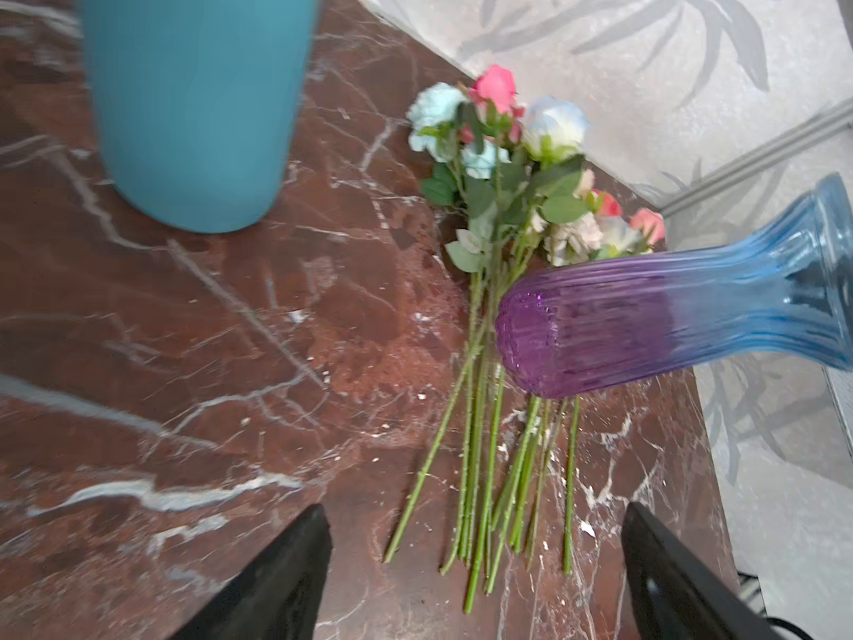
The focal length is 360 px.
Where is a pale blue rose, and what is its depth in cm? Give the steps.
Pixel: (478, 163)
Opposite edges: (466, 171), (496, 146)
Span in the image = √((496 - 466)² + (171 - 146)²) = 39 px
Physical span ≈ 4.3 cm
Depth = focal length × physical span / span in the image = 360 × 4.3 / 39 = 39.7 cm
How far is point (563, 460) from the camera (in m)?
0.43
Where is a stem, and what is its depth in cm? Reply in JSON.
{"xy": [474, 348], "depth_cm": 36.6}
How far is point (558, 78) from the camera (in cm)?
56.1
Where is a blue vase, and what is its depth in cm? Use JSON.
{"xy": [194, 68], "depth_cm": 15.2}
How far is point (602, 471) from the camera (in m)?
0.47
